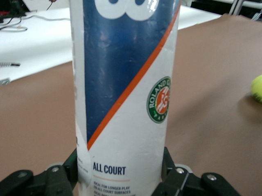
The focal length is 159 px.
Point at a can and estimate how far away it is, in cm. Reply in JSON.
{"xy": [123, 102], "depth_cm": 9.9}
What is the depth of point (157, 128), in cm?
11.0
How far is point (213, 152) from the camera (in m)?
0.27
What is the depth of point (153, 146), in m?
0.11
